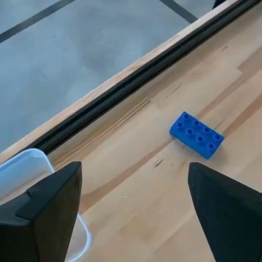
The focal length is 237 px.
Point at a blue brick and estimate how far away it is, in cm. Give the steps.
Pixel: (196, 135)
Edges: (176, 121), (217, 149)
Size in pixels = √((217 − 176)² + (149 − 121)²) = 50 px
Real size ≈ 6.3 cm
Depth = focal length × real size ÷ size in pixels = 237 × 6.3 ÷ 50 = 29.9 cm
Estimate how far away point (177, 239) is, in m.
0.279
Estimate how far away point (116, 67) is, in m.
1.426
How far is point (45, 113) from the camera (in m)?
1.331
